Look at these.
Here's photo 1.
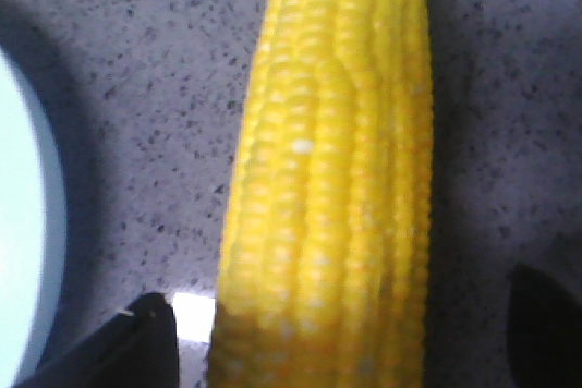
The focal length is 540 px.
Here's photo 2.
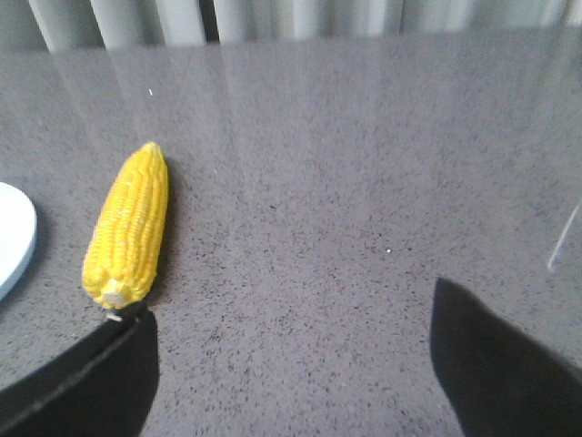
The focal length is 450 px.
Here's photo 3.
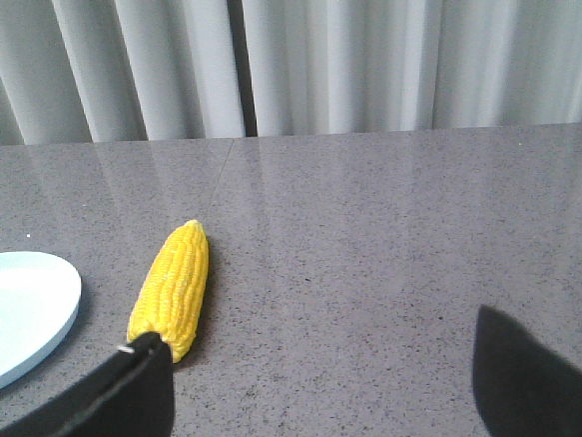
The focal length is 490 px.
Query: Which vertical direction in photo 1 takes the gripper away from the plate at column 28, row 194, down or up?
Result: down
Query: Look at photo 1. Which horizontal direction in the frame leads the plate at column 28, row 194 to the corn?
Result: right
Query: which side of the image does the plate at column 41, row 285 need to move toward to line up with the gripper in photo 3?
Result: right
